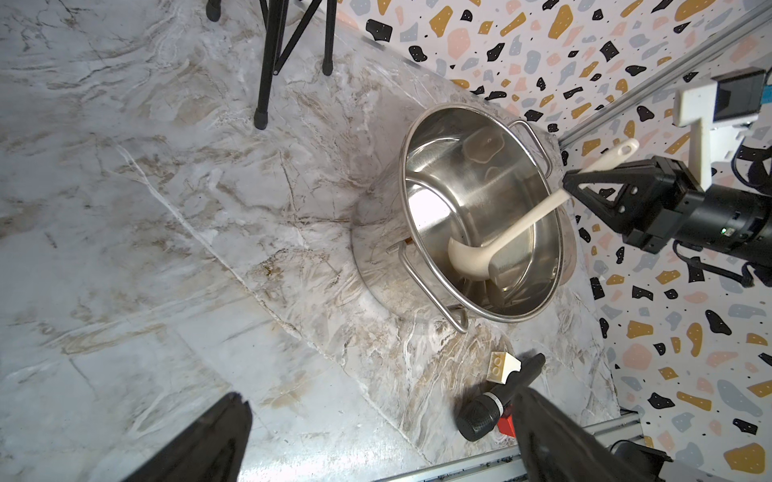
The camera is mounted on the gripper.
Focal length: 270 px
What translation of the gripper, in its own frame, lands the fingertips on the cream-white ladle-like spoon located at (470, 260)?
right by 0.141 m, down by 0.117 m, forward by 0.313 m

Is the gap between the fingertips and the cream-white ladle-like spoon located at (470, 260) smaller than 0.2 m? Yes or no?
no

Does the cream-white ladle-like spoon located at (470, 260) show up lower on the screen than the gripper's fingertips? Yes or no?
no

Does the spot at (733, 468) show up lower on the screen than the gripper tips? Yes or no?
yes

